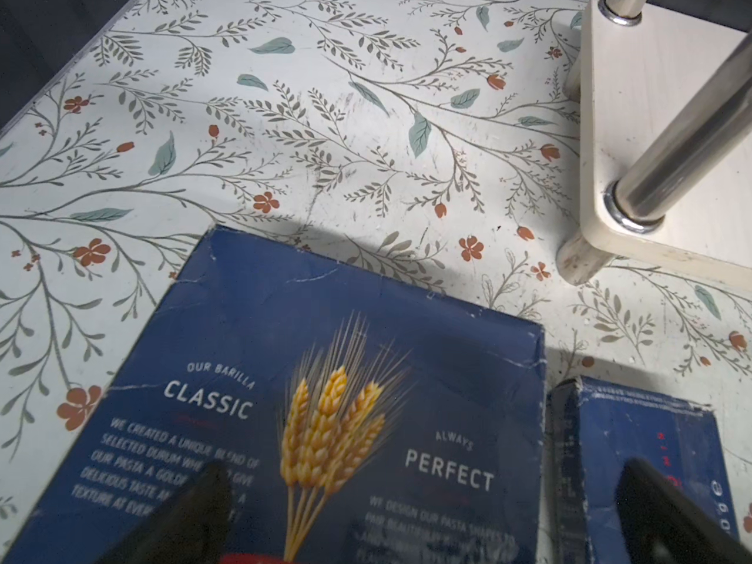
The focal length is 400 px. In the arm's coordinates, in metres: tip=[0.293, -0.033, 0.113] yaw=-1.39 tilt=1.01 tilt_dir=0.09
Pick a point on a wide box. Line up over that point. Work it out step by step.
Wide box: pixel (318, 392)
Where the gripper would land: (406, 489)
Gap right in the picture ≈ -0.030 m
Gap up in the picture ≈ 0.027 m
Picture right, in the arm's axes = (cos(yaw), sin(yaw)) = (cos(-1.39), sin(-1.39)) = (0.180, -0.984)
Picture up, in the arm's axes = (-sin(yaw), cos(yaw)) = (0.984, 0.180)
Move = gap right · picture right + gap up · picture up = -0.030 · (0.180, -0.984) + 0.027 · (0.984, 0.180) = (0.021, 0.034) m
New position = tip + move = (0.293, -0.033) + (0.021, 0.034) = (0.314, 0.001) m
Distance to move = √(0.021² + 0.034²) = 0.040 m
Already lined up (within 0.02 m)? 0.040 ≥ 0.02, so no
